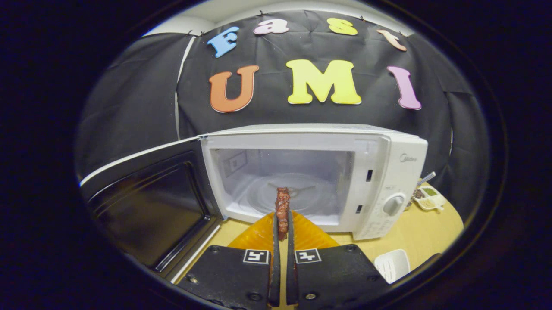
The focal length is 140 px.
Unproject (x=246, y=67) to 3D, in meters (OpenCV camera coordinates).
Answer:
(-0.172, -0.553, 0.578)

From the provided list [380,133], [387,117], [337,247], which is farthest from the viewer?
[387,117]

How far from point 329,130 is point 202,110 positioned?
73.2 cm

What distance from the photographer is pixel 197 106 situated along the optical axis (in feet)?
2.116

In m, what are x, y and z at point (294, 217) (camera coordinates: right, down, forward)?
(0.016, 0.067, 0.124)

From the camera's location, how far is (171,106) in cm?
62.6

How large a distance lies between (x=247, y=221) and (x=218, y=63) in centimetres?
89.5

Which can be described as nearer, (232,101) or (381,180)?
(381,180)

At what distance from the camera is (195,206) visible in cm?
23.7

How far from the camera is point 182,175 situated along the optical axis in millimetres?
205

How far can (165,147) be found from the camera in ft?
0.521

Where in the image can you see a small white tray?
(428, 198)

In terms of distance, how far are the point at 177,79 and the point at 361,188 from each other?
1128 millimetres

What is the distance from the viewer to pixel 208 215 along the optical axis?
0.271m

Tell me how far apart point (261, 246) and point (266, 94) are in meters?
0.690

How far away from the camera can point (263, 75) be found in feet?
1.931

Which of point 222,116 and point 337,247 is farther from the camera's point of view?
point 222,116

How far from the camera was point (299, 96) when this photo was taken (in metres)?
0.593

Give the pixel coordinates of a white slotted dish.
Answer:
[391, 263]
